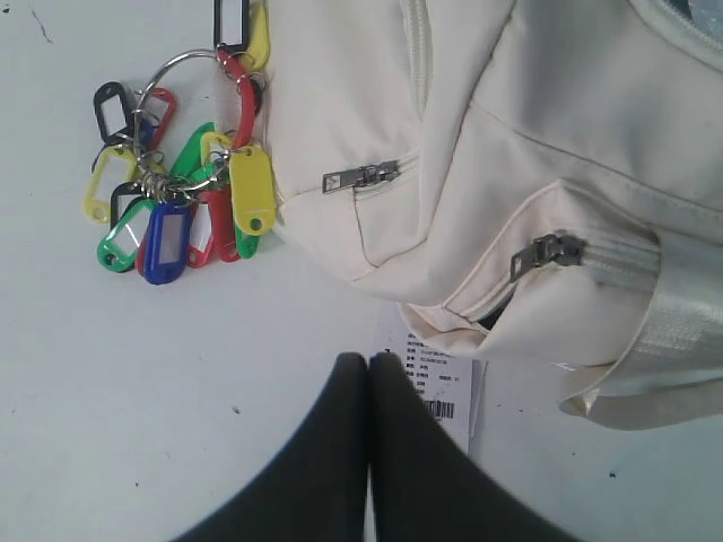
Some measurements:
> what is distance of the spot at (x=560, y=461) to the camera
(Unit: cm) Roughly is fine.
31
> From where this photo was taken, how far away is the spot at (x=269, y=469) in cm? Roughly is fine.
7
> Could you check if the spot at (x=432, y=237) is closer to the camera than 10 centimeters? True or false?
False
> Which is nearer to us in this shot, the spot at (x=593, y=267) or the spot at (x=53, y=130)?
spot at (x=593, y=267)
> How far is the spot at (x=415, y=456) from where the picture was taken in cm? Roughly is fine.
8
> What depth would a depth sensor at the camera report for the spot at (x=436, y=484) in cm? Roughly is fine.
7
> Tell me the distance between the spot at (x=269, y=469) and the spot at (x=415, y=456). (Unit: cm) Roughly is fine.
2
